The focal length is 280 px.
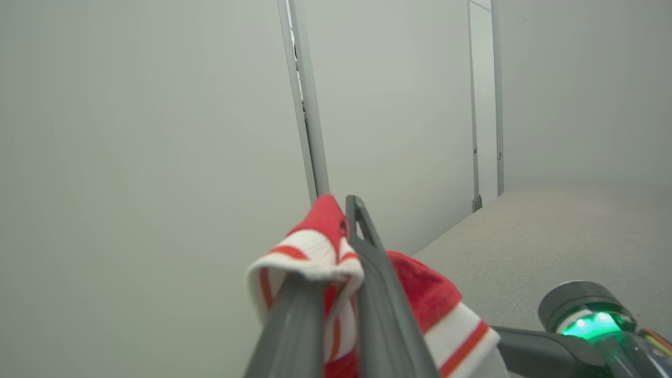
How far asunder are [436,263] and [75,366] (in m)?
0.73

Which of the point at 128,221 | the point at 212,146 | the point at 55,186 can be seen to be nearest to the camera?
the point at 55,186

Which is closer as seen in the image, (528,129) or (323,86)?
(323,86)

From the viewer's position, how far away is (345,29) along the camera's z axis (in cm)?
74.2

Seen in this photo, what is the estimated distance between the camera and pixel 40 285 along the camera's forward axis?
0.44 metres

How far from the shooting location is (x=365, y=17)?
77.7 cm

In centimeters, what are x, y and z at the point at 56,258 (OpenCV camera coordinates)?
(-45.9, 11.5, 45.2)

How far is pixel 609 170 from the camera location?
2.926 ft

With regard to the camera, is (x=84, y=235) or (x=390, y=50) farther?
(x=390, y=50)

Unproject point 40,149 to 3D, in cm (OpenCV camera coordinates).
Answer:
(-46.3, -6.1, 42.8)

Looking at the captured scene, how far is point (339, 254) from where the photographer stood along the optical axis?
73mm

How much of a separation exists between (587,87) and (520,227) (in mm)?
577

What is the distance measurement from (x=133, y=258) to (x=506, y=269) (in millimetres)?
744

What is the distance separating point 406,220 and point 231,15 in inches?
33.17

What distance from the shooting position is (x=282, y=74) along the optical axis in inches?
27.06

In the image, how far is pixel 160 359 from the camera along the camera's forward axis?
569 millimetres

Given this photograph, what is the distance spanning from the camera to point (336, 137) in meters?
0.79

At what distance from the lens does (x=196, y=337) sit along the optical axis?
615 mm

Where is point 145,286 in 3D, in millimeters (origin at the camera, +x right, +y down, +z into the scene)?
(-368, 190, 542)

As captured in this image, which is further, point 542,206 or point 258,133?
point 542,206

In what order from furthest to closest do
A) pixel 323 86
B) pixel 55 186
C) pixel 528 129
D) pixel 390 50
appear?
pixel 528 129 → pixel 390 50 → pixel 323 86 → pixel 55 186

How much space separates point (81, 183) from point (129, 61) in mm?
229

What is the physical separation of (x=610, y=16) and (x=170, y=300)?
1.42 m
